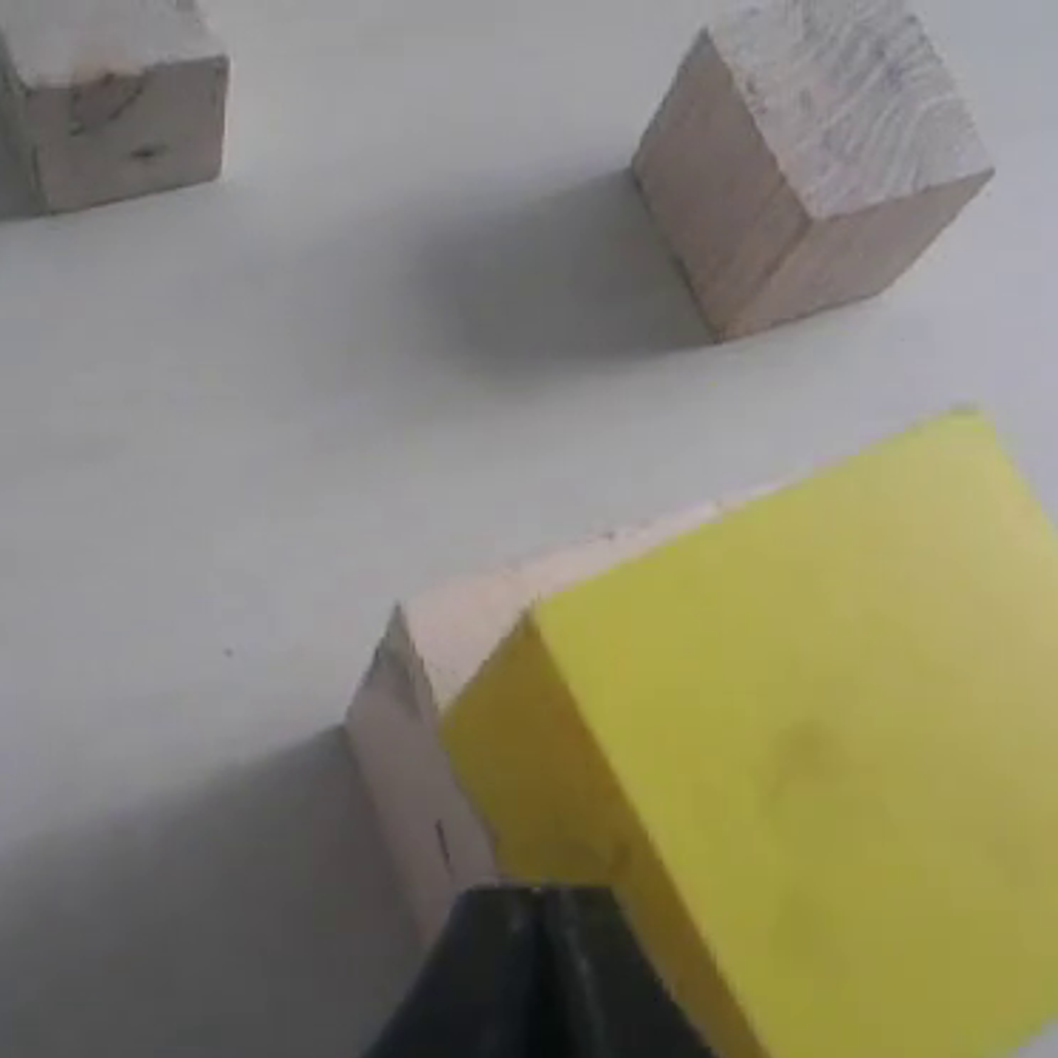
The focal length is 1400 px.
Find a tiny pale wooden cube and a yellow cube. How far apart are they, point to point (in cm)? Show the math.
Tiny pale wooden cube: at (809, 155), depth ≈ 28.3 cm
Yellow cube: at (891, 803), depth ≈ 14.5 cm
Gap across the image ≈ 11.4 cm
Depth gap = 28.3 − 14.5 = 13.8 cm
Straight-line distance = √(gap across the image² + depth gap²) = √(11.4² + 13.8²) = 17.9 cm
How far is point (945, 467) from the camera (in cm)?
16.0
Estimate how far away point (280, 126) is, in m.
0.315
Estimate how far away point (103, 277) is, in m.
0.294
